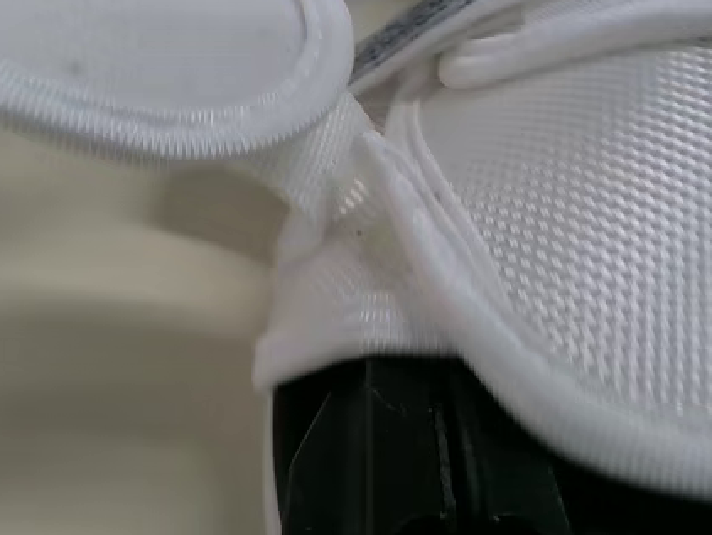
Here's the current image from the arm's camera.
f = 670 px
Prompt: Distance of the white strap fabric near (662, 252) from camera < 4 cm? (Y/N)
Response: N

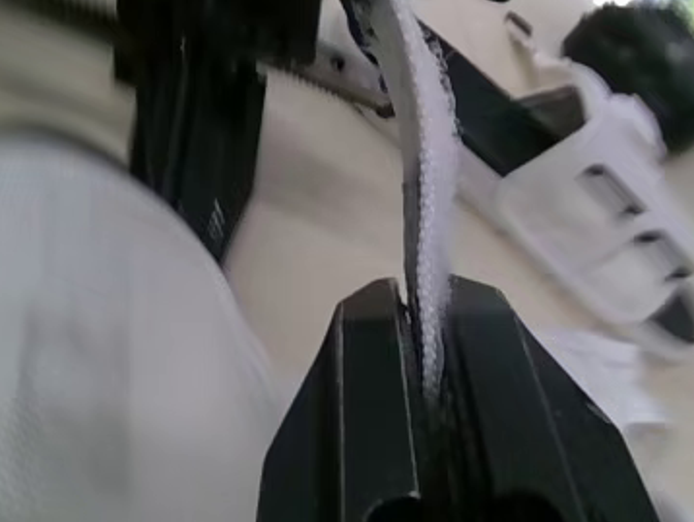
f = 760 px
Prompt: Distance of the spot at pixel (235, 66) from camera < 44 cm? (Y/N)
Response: Y

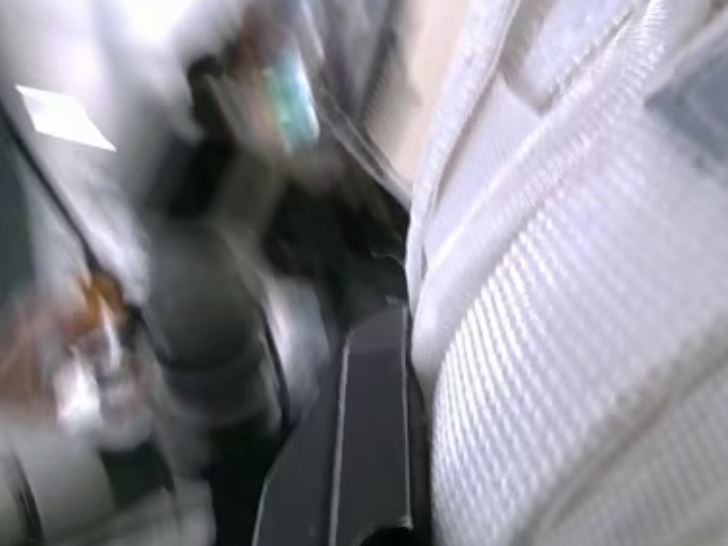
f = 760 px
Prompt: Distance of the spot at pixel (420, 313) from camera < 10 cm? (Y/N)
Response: Y

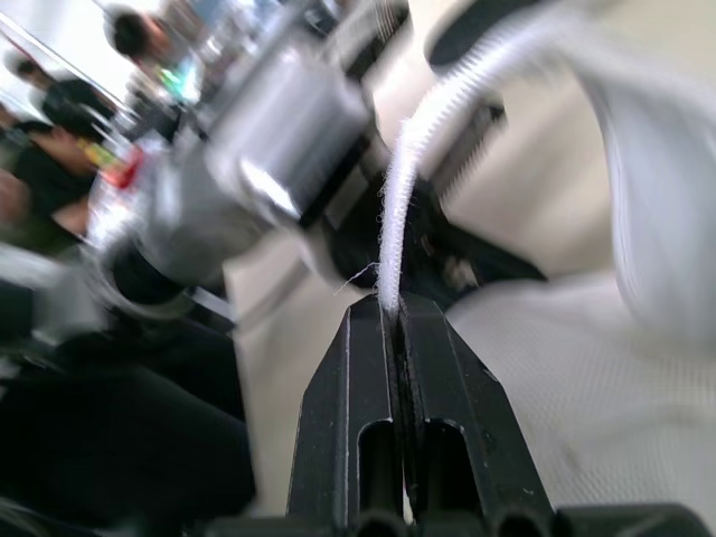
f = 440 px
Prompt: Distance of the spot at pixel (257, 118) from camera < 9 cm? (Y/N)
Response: N

